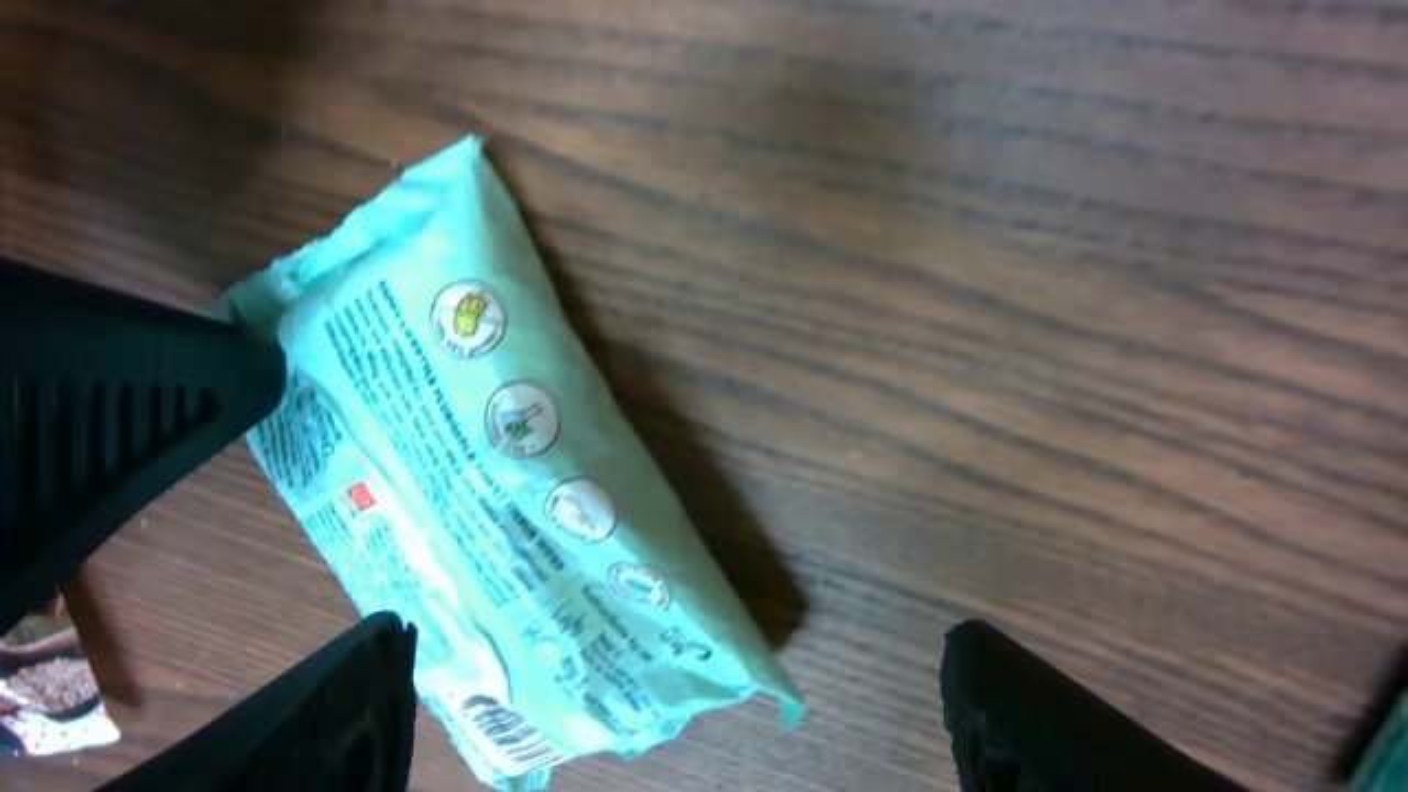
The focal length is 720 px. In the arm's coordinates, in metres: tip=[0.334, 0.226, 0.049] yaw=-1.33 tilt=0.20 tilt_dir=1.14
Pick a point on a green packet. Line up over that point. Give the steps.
Green packet: at (452, 454)
Spot straight below the gripper: (740, 481)
Offset right in the image ~ -0.050 m
Offset up in the image ~ 0.012 m
Image right, in the arm's axes = (cos(yaw), sin(yaw)) = (cos(-1.33), sin(-1.33)) = (0.238, -0.971)
Image up, in the arm's axes = (-sin(yaw), cos(yaw)) = (0.971, 0.238)
Move = offset right * image right + offset up * image up = -0.050 * (0.238, -0.971) + 0.012 * (0.971, 0.238) = (0.000, 0.051) m
Goal = tip + move = (0.334, 0.226) + (0.000, 0.051) = (0.334, 0.277) m
Length of the move = sqrt(0.000**2 + 0.051**2) = 0.051 m
Lined up already (within 0.02 m)? 0.051 >= 0.02, so no
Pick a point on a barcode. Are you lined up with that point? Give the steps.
Barcode: at (524, 751)
Spot straight below the gripper: (740, 481)
Offset right in the image ~ -0.042 m
Offset up in the image ~ -0.054 m
Image right, in the arm's axes = (cos(yaw), sin(yaw)) = (cos(-1.33), sin(-1.33)) = (0.238, -0.971)
Image up, in the arm's axes = (-sin(yaw), cos(yaw)) = (0.971, 0.238)
Move = offset right * image right + offset up * image up = -0.042 * (0.238, -0.971) + (-0.054) * (0.971, 0.238) = (-0.062, 0.028) m
Goal = tip + move = (0.334, 0.226) + (-0.062, 0.028) = (0.272, 0.254) m
Length of the move = sqrt((-0.062)**2 + 0.028**2) = 0.068 m
Lined up (within 0.02 m)? 0.068 >= 0.02, so no
